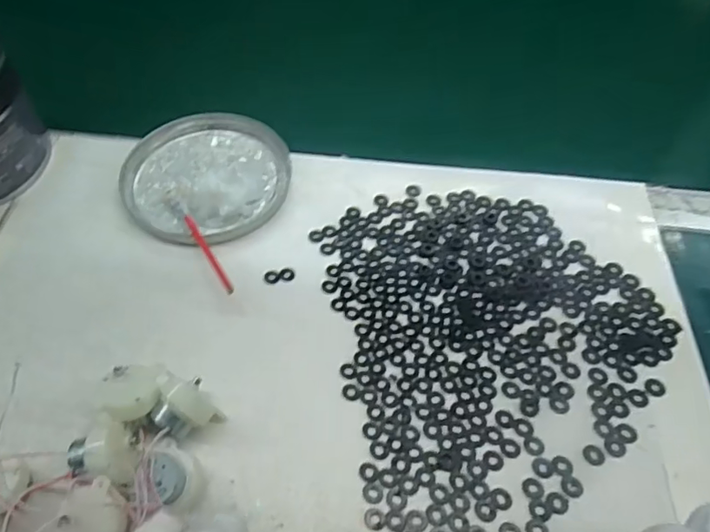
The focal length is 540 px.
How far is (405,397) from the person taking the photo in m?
0.321

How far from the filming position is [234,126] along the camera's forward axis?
44.7 centimetres

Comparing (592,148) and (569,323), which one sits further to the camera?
(592,148)

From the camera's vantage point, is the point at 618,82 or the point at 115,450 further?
the point at 618,82

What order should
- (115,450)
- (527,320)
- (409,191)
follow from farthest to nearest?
(409,191) > (527,320) > (115,450)

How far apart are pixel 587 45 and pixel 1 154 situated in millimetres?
850

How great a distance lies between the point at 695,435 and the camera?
1.059 feet

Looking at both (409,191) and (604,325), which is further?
(409,191)

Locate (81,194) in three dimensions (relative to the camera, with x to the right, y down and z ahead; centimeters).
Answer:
(-21.3, -5.5, 39.0)

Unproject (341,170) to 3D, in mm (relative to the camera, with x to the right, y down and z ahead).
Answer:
(-13, -73, 418)

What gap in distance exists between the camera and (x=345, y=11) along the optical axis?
3.046 ft

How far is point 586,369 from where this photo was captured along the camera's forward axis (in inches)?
13.47

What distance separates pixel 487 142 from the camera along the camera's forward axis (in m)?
0.986

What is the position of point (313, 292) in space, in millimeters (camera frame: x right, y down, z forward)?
(-30, 18, 360)

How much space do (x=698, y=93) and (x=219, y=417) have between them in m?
0.856

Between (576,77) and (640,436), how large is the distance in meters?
0.738

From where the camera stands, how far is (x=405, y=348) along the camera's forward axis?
34.0 cm

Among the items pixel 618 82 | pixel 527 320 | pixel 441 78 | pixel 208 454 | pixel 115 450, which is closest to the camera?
pixel 115 450

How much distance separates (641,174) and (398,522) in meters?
0.811

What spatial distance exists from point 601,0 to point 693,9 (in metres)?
0.116

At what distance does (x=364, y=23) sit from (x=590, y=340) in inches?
29.89

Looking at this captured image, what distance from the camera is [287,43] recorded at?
91.6cm

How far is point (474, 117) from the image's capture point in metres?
0.989
